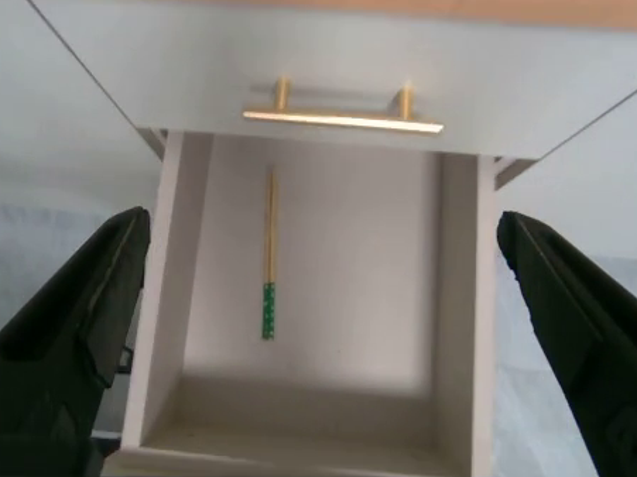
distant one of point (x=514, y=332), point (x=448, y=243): point (x=514, y=332)
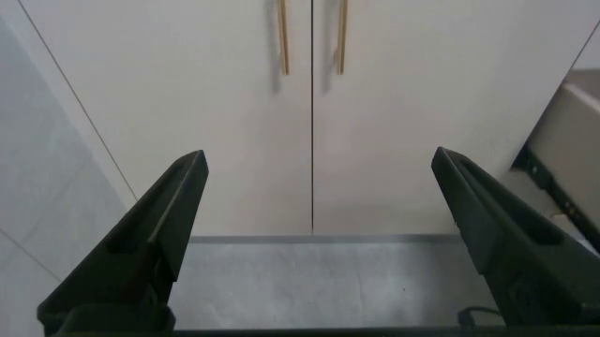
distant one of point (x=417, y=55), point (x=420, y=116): point (x=420, y=116)
